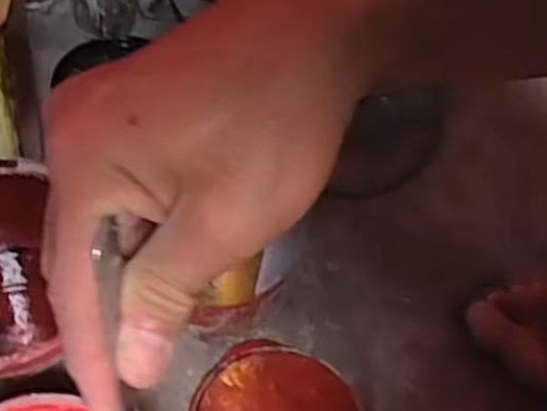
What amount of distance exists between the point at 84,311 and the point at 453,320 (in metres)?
0.528

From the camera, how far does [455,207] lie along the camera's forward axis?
823 mm

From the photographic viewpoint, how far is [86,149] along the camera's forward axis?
0.237m

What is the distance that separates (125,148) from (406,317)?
53.3 centimetres

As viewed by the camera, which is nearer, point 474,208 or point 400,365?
point 400,365

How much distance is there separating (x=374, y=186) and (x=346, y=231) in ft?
0.173

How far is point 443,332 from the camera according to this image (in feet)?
2.364

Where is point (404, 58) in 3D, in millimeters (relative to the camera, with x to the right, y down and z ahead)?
(42, -47, 268)

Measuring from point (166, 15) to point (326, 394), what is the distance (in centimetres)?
46.7

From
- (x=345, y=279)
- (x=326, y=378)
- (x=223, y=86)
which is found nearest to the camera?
(x=223, y=86)

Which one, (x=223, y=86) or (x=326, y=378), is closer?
(x=223, y=86)

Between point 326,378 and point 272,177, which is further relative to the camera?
point 326,378

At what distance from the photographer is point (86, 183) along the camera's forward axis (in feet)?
0.778

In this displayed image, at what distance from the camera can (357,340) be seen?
2.347ft

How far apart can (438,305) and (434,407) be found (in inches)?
4.16

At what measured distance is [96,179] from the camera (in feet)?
0.775

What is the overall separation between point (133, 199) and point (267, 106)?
1.89 inches

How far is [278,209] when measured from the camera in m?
0.250

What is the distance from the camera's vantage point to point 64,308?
25.4 centimetres

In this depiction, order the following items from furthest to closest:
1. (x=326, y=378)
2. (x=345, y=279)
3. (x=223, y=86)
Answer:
(x=345, y=279)
(x=326, y=378)
(x=223, y=86)

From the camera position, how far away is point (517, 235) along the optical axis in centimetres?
84.7

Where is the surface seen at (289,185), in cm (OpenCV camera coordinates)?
(0.5, -0.6, 24.8)

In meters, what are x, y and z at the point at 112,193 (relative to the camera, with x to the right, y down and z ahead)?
(-0.048, -0.004, 0.236)
